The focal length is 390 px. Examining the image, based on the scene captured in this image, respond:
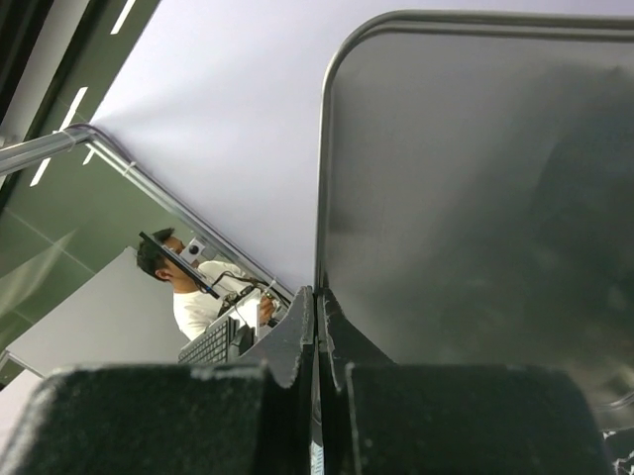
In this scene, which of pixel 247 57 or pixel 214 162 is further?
pixel 214 162

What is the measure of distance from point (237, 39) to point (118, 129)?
34.4cm

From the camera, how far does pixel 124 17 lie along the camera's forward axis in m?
2.110

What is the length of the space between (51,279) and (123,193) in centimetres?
111.7

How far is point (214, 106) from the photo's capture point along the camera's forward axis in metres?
0.811

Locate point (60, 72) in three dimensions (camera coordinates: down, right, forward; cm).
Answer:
(-99.5, -152.9, 225.4)

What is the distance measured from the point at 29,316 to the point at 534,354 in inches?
161.91

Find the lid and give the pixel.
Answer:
[475, 198]

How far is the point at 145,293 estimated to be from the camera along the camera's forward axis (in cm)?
235.1

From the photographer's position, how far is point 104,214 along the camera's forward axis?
9.111ft

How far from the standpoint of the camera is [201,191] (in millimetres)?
907

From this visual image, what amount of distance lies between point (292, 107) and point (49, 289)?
328.5 cm

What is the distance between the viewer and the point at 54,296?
3.178m

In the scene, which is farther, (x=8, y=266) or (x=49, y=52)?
(x=8, y=266)

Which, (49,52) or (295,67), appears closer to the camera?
(295,67)

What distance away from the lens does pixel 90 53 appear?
87.12 inches

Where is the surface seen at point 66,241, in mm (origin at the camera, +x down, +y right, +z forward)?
(1, -1941, 2934)

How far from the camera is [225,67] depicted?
773 millimetres
